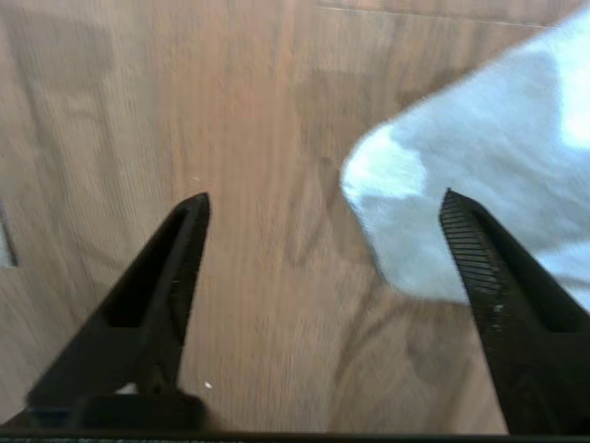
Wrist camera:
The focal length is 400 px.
Q1. If you measured straight from the surface at column 327, row 375 to the surface at column 439, row 61 with a ruler, what would you get? A rough figure will do.
A1. 26 cm

Q2. Is the surface at column 327, row 375 nearer to the point the photo was taken from than the surface at column 399, row 141? (Y/N)
A2. N

Q3. depth of the surface at column 221, row 277 relative to the surface at column 439, row 61, how much more
A rough figure will do.
A3. 15 cm

